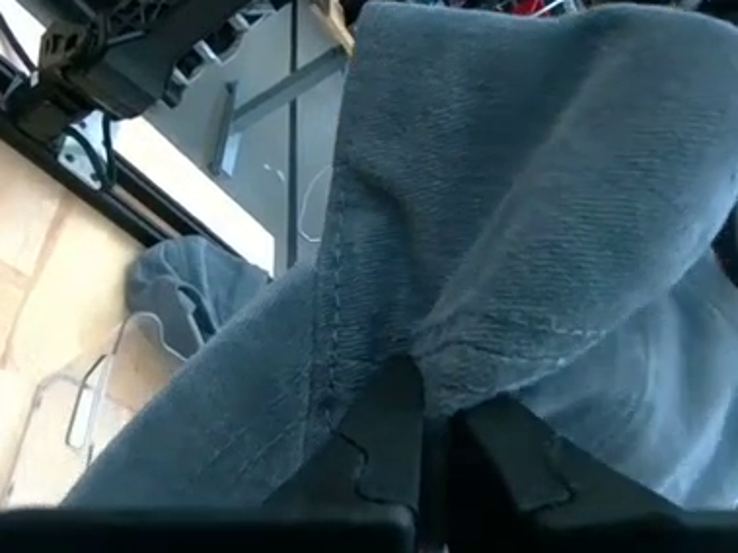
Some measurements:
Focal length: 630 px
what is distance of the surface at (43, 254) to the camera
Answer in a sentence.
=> The camera is 564 mm from the surface at (43, 254).
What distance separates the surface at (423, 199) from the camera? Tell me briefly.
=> Close to 111 mm.
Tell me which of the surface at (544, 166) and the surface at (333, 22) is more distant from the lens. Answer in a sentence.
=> That's the surface at (333, 22).
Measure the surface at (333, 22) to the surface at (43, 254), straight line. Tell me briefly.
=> Around 1814 mm, point to point.
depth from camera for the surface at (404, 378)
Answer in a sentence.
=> It's about 93 mm away.
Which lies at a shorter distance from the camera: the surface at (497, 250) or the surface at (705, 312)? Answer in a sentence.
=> The surface at (497, 250) is closest.
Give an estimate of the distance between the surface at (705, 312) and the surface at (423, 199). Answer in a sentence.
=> My estimate is 69 mm.
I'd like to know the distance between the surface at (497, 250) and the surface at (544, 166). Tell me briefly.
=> About 16 mm, straight-line.
